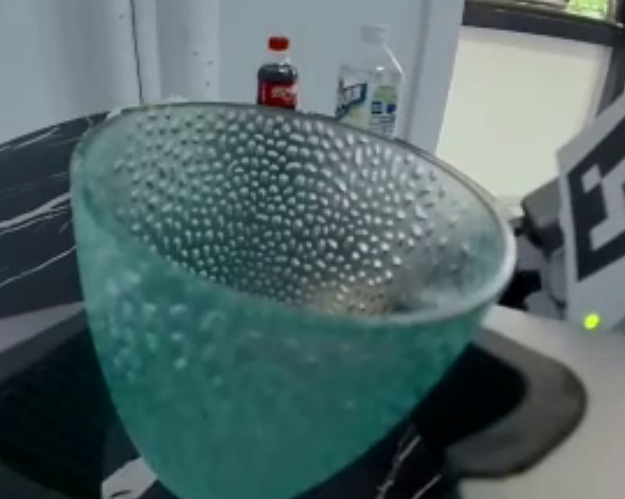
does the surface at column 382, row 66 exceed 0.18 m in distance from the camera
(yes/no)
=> yes
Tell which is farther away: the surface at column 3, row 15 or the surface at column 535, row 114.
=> surface at column 535, row 114
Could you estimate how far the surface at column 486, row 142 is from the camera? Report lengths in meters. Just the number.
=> 1.35
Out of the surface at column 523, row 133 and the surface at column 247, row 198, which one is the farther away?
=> surface at column 523, row 133
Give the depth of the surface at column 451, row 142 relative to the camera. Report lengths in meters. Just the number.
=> 1.33
